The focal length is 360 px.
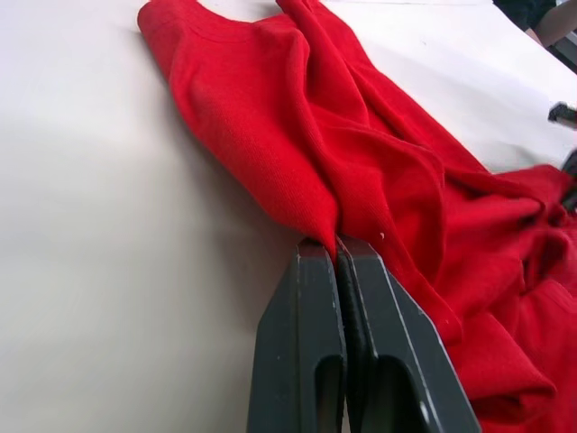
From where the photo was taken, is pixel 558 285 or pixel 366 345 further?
pixel 558 285

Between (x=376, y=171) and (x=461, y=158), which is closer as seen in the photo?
(x=376, y=171)

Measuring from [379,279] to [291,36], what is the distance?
0.441 ft

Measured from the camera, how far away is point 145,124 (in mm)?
141

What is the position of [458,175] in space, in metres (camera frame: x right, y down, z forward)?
(0.093, -0.022, 0.193)

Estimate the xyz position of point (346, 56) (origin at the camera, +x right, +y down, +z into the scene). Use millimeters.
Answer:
(37, -100, 223)

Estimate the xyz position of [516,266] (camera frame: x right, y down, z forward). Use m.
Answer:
(0.090, 0.020, 0.139)

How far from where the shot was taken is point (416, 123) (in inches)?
8.63

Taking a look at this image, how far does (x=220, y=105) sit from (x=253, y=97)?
1.4cm

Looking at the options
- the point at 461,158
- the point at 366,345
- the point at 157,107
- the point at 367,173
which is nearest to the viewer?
the point at 366,345

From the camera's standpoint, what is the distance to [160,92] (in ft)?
0.514

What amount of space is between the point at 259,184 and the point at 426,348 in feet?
0.199

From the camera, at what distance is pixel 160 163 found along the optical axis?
0.434 ft

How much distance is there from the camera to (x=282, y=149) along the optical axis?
0.107 m

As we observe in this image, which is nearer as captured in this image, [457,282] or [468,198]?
[457,282]

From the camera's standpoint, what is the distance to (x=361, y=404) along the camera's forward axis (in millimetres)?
62

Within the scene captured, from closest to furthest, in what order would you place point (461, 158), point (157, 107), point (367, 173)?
1. point (367, 173)
2. point (157, 107)
3. point (461, 158)

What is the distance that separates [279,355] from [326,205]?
4.5cm

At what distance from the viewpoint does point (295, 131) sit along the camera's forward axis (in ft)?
0.382

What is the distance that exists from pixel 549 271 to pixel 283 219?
150 mm

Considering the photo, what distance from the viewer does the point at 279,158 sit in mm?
103

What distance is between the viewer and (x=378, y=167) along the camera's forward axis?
0.129 metres

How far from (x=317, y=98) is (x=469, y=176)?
0.310 feet
